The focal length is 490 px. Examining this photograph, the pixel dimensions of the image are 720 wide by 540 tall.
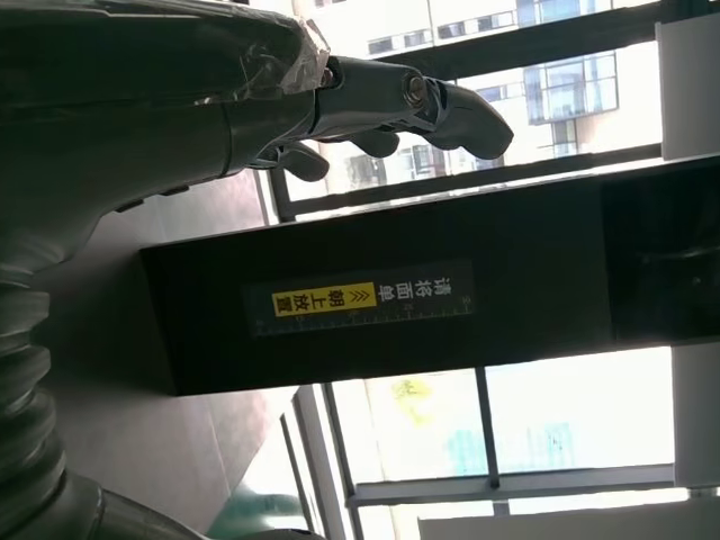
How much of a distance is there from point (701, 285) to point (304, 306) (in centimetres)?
29.0

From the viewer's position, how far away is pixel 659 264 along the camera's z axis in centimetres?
33.3

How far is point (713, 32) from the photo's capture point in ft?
4.702

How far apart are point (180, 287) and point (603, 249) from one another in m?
0.327

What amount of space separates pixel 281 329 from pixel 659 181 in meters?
0.297

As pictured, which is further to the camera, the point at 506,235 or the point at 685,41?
the point at 685,41

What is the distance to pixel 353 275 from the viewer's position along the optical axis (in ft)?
1.236

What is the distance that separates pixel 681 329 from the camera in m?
0.337

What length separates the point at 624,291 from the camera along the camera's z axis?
34.0 cm

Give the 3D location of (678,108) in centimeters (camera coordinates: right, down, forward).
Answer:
(100.1, -50.7, 147.9)

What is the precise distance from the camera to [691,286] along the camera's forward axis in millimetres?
331

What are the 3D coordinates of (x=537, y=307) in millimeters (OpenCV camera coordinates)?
(131, 28, 355)

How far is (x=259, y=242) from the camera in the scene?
385 millimetres

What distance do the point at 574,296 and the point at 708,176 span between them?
118 millimetres

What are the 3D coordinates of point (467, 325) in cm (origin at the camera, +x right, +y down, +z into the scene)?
(8.2, 4.2, 36.8)

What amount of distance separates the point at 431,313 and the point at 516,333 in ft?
0.216

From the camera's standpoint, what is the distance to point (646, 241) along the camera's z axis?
33.2 centimetres

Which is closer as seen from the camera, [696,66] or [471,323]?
[471,323]

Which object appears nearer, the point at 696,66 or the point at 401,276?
the point at 401,276

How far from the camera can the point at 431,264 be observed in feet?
1.195

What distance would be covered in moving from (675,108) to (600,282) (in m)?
1.496
